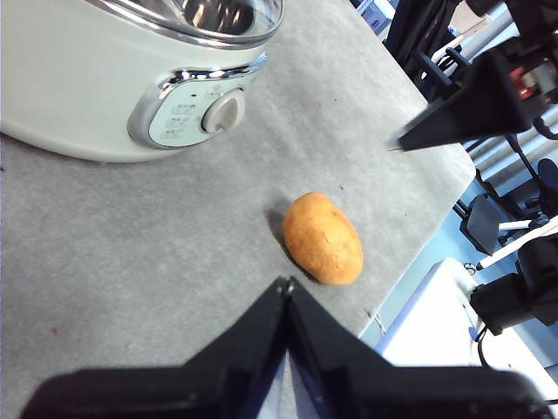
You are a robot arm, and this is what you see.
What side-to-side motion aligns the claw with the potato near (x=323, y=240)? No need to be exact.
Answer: That's 3 centimeters right.
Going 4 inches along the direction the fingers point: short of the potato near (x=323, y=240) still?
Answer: yep
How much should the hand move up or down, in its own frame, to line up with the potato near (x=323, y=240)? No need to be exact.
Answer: Go 7 centimeters down.
